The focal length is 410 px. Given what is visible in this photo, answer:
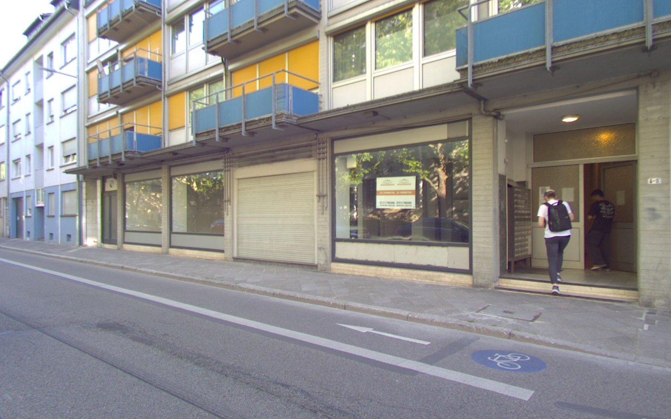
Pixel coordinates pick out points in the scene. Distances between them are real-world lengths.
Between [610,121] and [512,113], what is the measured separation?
2411mm

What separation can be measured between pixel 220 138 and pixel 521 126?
7502 millimetres

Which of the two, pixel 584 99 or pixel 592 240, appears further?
pixel 592 240

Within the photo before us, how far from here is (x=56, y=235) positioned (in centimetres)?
2307

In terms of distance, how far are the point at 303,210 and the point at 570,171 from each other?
6340 mm

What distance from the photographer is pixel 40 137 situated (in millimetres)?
25357

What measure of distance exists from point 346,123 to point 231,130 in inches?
125

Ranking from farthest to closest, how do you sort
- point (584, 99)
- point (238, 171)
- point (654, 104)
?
point (238, 171), point (584, 99), point (654, 104)

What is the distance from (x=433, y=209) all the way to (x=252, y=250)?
6812 mm

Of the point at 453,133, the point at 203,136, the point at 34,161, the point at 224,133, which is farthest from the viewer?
the point at 34,161

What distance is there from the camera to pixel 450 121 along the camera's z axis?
8.60 metres

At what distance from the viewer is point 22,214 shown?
28.7 metres

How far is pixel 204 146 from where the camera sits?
12.2 meters

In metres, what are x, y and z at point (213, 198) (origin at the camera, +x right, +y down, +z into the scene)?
(-6.60, -0.59, 21.68)

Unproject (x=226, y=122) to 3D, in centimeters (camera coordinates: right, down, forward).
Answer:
(-292, -225, 1078)

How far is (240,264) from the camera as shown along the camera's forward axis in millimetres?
12389

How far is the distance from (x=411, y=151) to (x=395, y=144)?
2.51 ft

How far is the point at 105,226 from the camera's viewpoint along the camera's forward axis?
62.4ft

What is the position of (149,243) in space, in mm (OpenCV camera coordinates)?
(-7671, 1347, 16380)

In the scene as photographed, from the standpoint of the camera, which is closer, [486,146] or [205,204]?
[486,146]

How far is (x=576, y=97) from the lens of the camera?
738 centimetres

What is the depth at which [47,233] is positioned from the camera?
79.1ft

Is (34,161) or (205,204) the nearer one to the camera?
(205,204)
